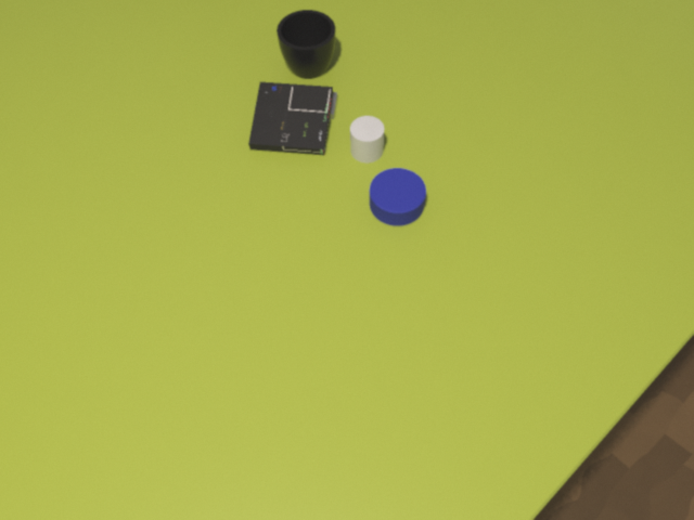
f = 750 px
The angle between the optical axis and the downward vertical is 32°.
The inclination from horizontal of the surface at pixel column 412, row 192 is 0°.
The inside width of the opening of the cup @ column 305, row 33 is 5 cm.
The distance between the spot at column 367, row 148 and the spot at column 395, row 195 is 6 cm.
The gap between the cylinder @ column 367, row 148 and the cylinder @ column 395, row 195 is 3 cm.
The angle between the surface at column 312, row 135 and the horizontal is 9°.
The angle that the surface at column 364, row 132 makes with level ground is 0°.
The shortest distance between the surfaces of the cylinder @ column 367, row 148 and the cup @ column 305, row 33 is 9 cm.
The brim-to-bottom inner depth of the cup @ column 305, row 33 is 5 cm.
